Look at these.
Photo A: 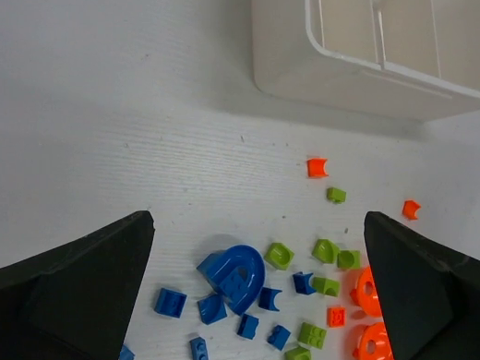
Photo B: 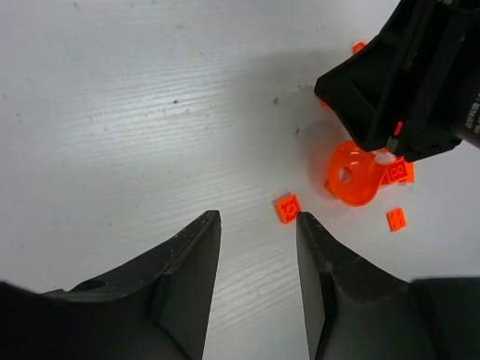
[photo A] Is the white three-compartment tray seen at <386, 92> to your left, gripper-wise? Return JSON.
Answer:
{"estimate": false}
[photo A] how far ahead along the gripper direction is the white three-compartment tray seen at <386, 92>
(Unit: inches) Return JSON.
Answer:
{"estimate_in": 6.5}
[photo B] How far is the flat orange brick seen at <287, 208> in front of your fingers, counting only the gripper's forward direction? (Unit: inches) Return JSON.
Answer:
{"estimate_in": 2.3}
